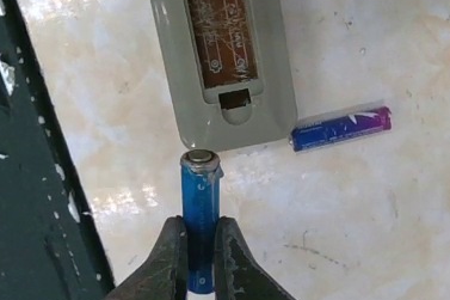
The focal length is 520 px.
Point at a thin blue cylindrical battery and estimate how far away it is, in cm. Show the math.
Pixel: (199, 160)
Edge pixels: (200, 149), (206, 293)
Apparent span = sqrt((206 - 200)^2 + (293 - 149)^2) = 144 px
Actual span ≈ 3.8 cm
Distance from the camera = focal length * actual span / apparent span = 520 * 3.8 / 144 = 13.7 cm
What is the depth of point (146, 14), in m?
0.21
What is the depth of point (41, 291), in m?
0.24
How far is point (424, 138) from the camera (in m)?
0.23
